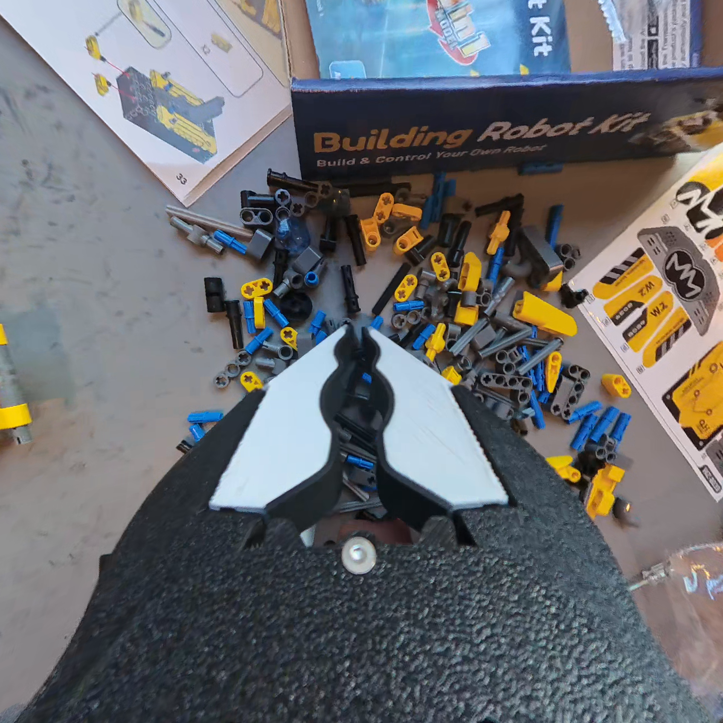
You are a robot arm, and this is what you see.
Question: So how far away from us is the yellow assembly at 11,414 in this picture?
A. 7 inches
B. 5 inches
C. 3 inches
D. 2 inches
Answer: B

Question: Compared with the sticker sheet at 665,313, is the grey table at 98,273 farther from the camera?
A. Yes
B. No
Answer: B

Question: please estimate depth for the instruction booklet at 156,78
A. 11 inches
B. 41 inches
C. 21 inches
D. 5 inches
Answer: D

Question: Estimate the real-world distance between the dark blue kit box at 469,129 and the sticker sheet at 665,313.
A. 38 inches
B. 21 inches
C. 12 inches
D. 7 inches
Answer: D

